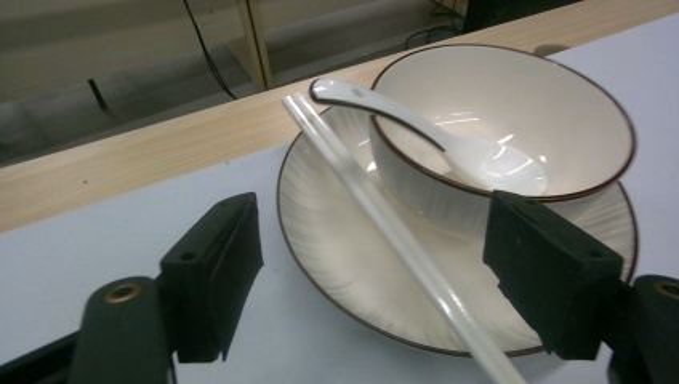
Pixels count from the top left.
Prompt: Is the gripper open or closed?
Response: open

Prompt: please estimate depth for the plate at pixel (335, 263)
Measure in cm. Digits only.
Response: 18.1

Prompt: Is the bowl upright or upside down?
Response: The bowl is upright, tilted slightly in view.

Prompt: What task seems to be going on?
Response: arranging or clearing tableware

